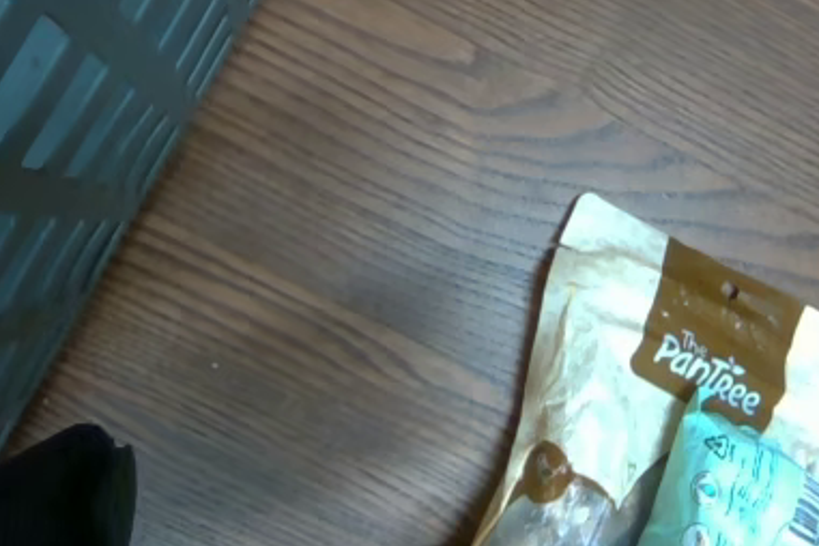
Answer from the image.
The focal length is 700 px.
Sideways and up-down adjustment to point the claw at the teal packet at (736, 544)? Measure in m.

0.100 m to the right and 0.142 m down to line up with the teal packet at (736, 544).

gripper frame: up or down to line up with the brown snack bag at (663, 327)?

In the gripper frame, the vertical direction toward the brown snack bag at (663, 327) is down.

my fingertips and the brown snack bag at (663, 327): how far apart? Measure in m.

0.203 m in a straight line.

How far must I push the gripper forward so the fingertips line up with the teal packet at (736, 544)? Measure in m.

About 0.103 m, forward only.

